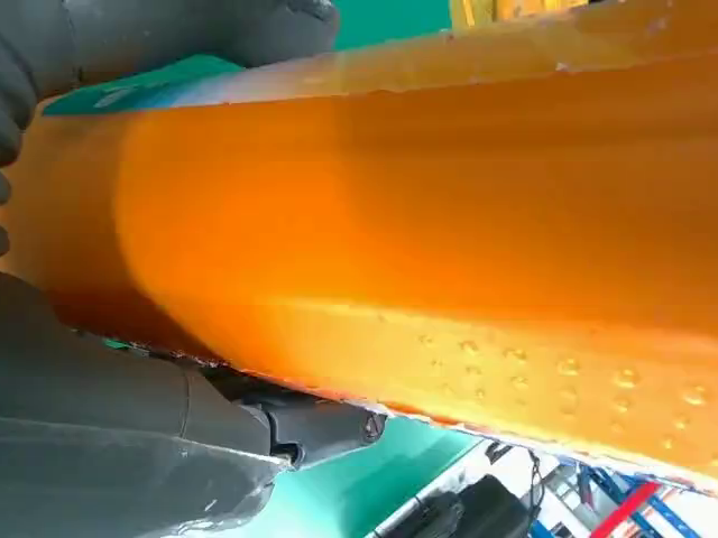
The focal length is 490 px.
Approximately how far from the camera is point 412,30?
0.291 meters

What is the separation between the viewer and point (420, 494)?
0.796 meters

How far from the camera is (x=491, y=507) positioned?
896 millimetres

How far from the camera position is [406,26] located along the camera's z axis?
28.8 cm

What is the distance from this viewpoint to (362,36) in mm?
274
